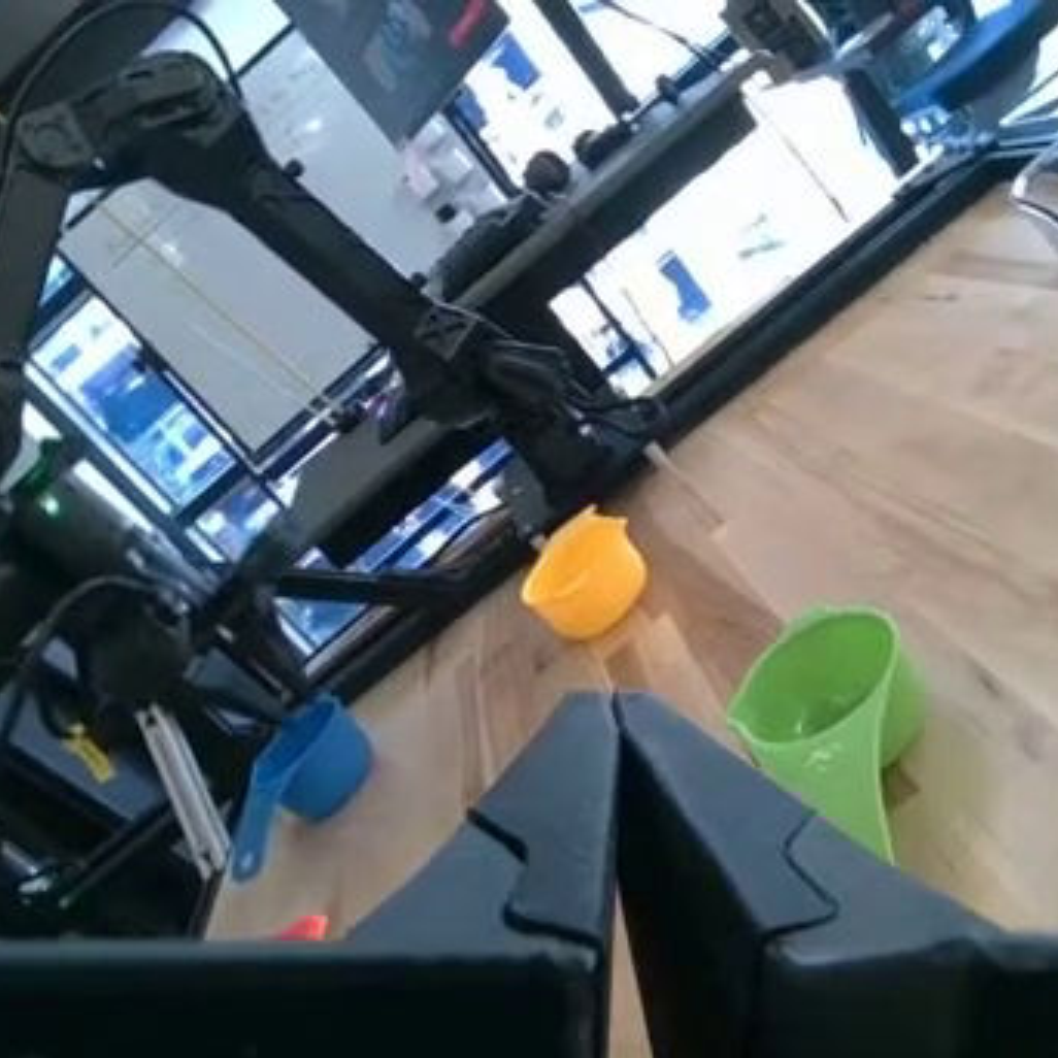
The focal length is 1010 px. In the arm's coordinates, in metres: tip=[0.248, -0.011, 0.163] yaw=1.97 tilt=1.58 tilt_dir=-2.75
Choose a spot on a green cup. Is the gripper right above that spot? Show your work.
Green cup: pixel (824, 660)
Spot straight below the gripper: below the image
Gap right in the image ~ 0.010 m
Gap up in the image ~ 0.248 m
Image right, in the arm's axes = (cos(yaw), sin(yaw)) = (cos(1.97), sin(1.97)) = (-0.389, 0.921)
Image up, in the arm's axes = (-sin(yaw), cos(yaw)) = (-0.921, -0.389)
Move = gap right * image right + gap up * image up = 0.010 * (-0.389, 0.921) + 0.248 * (-0.921, -0.389) = (-0.232, -0.087) m
Goal = tip + move = (0.248, -0.011) + (-0.232, -0.087) = (0.016, -0.098) m
Distance to move = sqrt((-0.232)**2 + (-0.087)**2) = 0.248 m
Lined up (within 0.02 m)? 0.248 >= 0.02, so no
